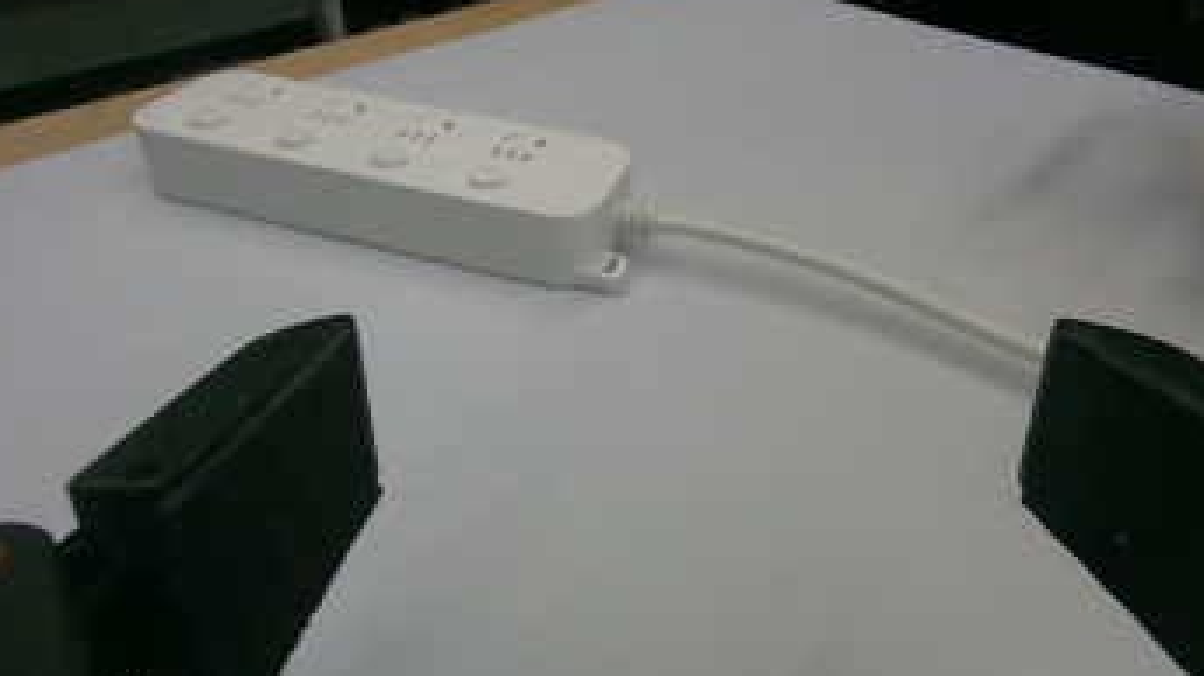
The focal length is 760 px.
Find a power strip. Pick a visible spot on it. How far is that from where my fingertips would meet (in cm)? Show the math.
Where the fingertips would meet: at (712, 402), depth ≈ 11.2 cm
Power strip: at (488, 194), depth ≈ 28.1 cm
Ahead = object depth - fingertip depth = 28.1 - 11.2 = 16.9 cm
Right of the fingertips ≈ -6.8 cm
Down from the fingertips ≈ -7.4 cm
Straight-line distance = √(ahead² + right² + down²) = √(16.9² + (-6.8)² + (-7.4)²) = 19.7 cm
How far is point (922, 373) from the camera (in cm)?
26.5
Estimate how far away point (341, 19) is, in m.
1.765
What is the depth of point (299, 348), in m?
0.083
